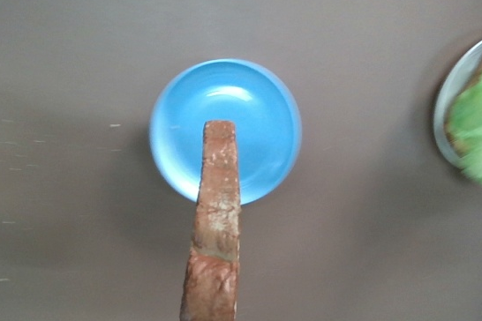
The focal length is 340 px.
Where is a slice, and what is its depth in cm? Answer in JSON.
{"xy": [214, 279], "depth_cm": 10.8}
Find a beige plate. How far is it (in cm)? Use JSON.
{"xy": [445, 103], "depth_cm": 49.5}
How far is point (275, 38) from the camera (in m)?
0.446
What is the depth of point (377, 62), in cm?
47.3
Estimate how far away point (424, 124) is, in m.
0.519
